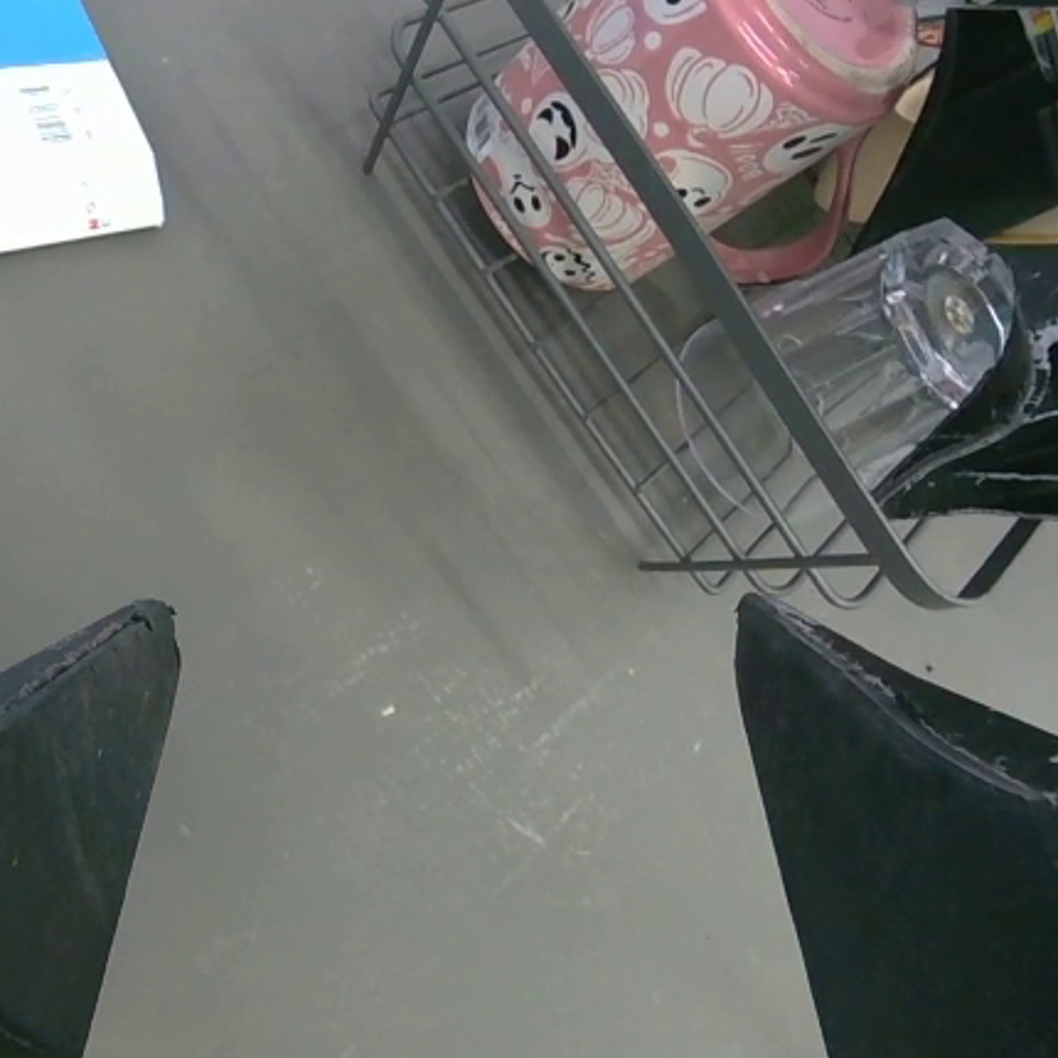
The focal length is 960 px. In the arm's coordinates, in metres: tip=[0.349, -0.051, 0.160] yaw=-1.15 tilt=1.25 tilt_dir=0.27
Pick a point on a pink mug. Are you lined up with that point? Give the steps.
Pink mug: pixel (741, 30)
Going straight down, the gripper lands at: (246, 722)
Gap right in the image ≈ 0.082 m
Gap up in the image ≈ 0.158 m
Image right, in the arm's axes = (cos(yaw), sin(yaw)) = (cos(-1.15), sin(-1.15)) = (0.408, -0.913)
Image up, in the arm's axes = (-sin(yaw), cos(yaw)) = (0.913, 0.408)
Move = gap right * image right + gap up * image up = 0.082 * (0.408, -0.913) + 0.158 * (0.913, 0.408) = (0.178, -0.010) m
Target = tip + move = (0.349, -0.051) + (0.178, -0.010) = (0.527, -0.061) m
Length of the move = sqrt(0.178^2 + (-0.010)^2) = 0.178 m
Lined up (within 0.02 m)? 0.178 >= 0.02, so no
